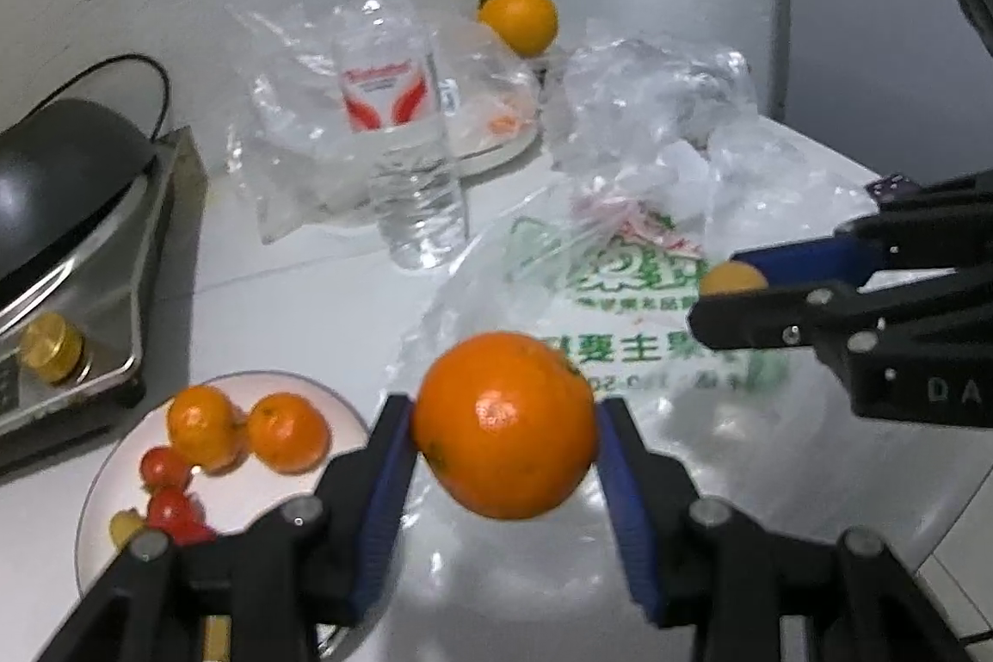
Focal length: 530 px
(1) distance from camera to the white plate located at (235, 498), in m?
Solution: 0.229 metres.
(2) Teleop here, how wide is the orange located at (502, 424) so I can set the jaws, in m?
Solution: 0.041 metres.
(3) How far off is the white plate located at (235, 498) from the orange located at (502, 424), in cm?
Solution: 20.6 centimetres.
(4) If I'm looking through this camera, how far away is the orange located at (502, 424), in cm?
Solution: 10.1 centimetres.
